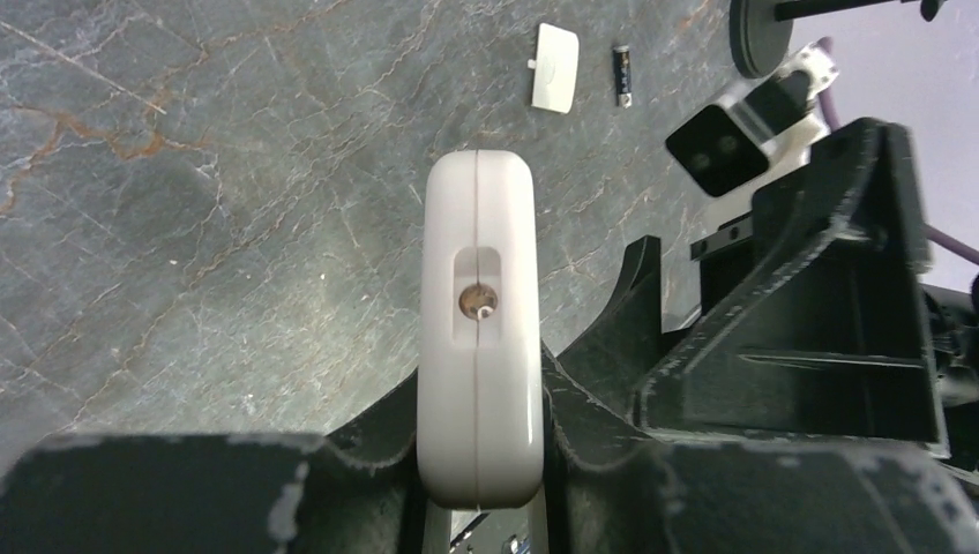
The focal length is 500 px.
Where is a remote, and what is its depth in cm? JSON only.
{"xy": [479, 346], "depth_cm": 7.3}
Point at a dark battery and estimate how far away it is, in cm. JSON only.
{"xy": [622, 75], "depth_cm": 35.6}
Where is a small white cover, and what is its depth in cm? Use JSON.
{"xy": [555, 83], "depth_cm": 31.5}
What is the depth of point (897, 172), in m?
0.148
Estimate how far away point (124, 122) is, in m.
0.177
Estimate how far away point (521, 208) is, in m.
0.076
